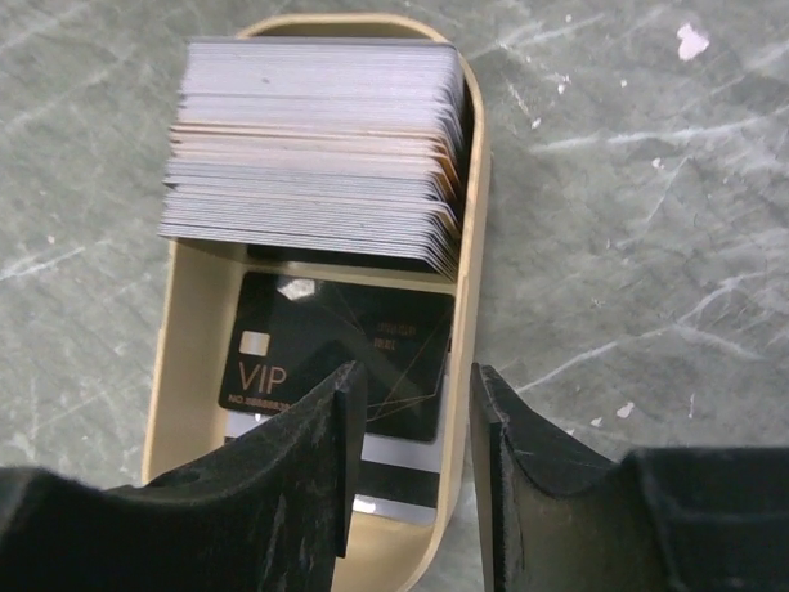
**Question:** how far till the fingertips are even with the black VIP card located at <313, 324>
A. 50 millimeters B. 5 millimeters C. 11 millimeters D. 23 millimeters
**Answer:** A

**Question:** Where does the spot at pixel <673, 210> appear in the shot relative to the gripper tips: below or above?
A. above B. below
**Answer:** A

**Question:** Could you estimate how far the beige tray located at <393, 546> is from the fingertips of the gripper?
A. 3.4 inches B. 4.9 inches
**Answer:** A

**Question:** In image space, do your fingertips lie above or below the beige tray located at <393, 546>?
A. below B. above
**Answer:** B

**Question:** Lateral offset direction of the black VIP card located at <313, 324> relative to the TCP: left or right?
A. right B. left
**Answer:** B

